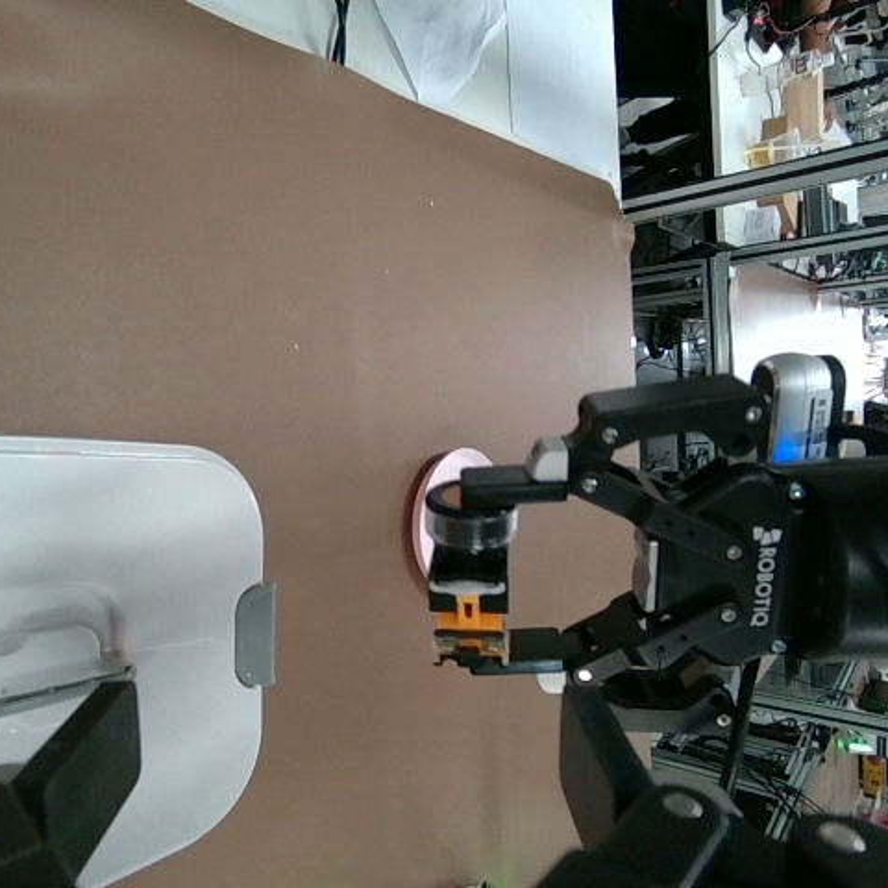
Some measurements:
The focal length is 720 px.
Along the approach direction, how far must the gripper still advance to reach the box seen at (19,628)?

17.7cm

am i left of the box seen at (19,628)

no

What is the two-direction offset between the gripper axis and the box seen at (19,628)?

17.2cm left; 3.9cm down

